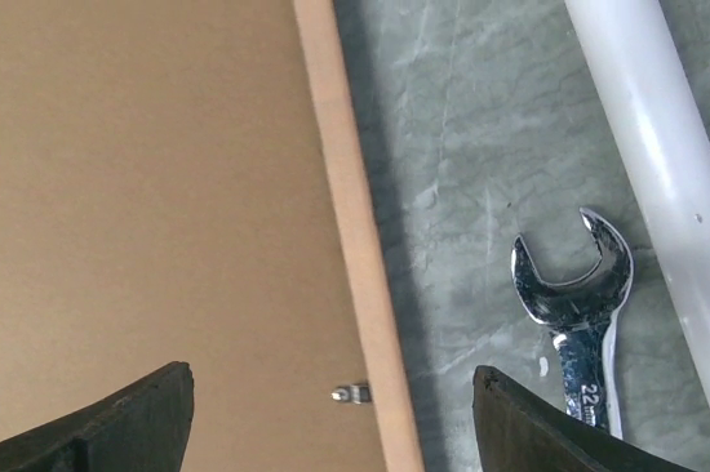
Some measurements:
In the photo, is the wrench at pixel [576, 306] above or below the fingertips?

Above.

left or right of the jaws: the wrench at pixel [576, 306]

Right.

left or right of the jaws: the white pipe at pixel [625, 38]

Right.

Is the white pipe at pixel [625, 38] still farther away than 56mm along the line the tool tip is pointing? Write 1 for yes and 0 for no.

1

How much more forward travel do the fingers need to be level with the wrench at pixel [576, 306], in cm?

About 5.4cm.

